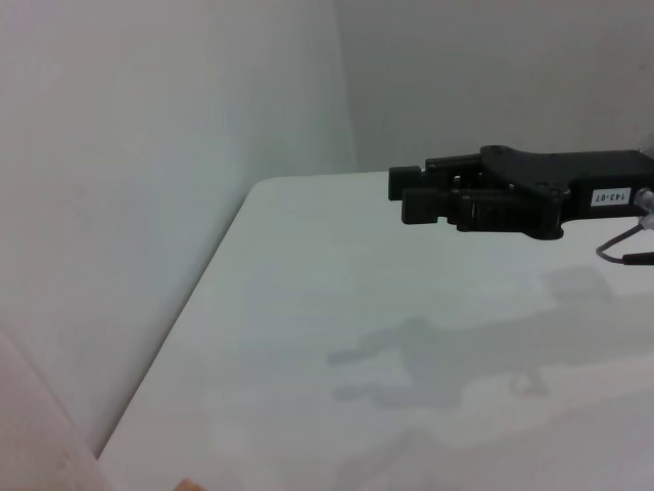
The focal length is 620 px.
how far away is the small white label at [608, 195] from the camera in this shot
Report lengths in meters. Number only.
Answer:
0.337
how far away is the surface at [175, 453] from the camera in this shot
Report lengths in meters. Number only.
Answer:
0.401
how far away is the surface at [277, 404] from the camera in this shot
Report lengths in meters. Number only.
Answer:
0.420
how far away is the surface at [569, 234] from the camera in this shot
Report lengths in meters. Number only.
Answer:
0.523
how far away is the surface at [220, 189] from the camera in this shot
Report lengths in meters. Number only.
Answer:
0.614
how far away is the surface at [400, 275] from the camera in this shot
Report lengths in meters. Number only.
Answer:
0.511
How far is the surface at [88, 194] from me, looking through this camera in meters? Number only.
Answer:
0.422
